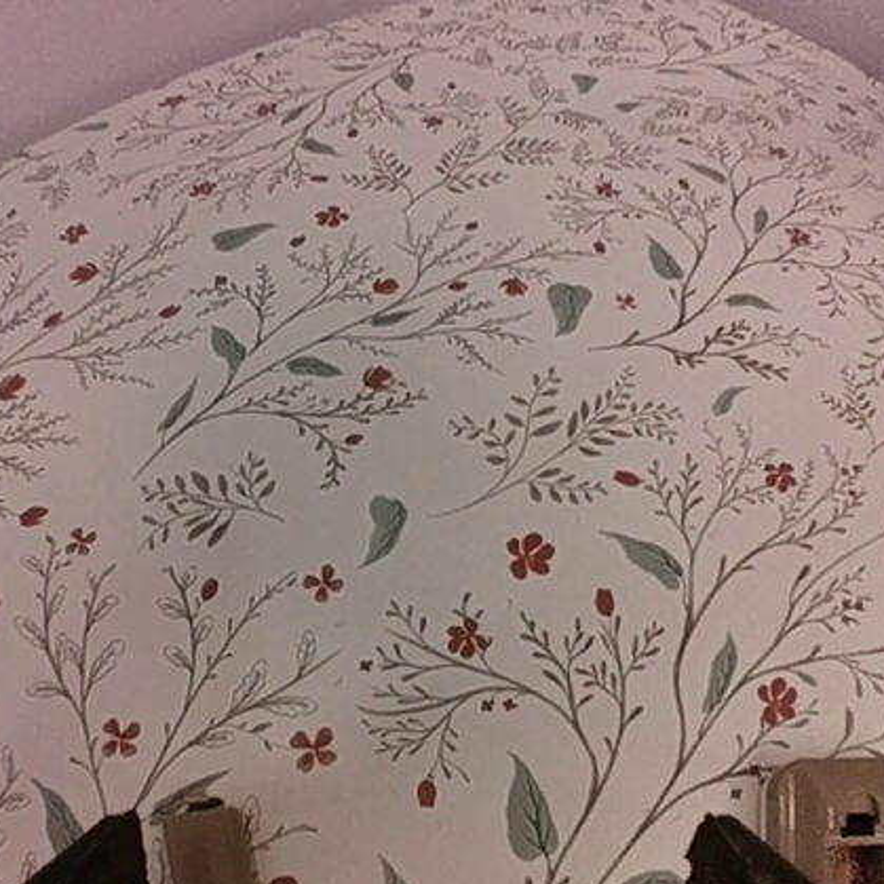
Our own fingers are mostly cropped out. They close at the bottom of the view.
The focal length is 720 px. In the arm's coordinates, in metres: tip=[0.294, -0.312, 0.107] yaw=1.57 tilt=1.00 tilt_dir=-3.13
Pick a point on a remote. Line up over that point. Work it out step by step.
Remote: pixel (840, 844)
Spot straight below the gripper: (423, 879)
Gap right in the picture ≈ 0.117 m
Gap up in the picture ≈ -0.002 m
Picture right, in the arm's axes = (cos(yaw), sin(yaw)) = (cos(1.57), sin(1.57)) = (0.001, 1.000)
Picture up, in the arm's axes = (-sin(yaw), cos(yaw)) = (-1.000, 0.001)
Move = gap right · picture right + gap up · picture up = 0.117 · (0.001, 1.000) + (-0.002) · (-1.000, 0.001) = (0.002, 0.117) m
New position = tip + move = (0.294, -0.312) + (0.002, 0.117) = (0.296, -0.195) m
Distance to move = √(0.002² + 0.117²) = 0.117 m
Already lined up (within 0.02 m)? 0.117 ≥ 0.02, so no
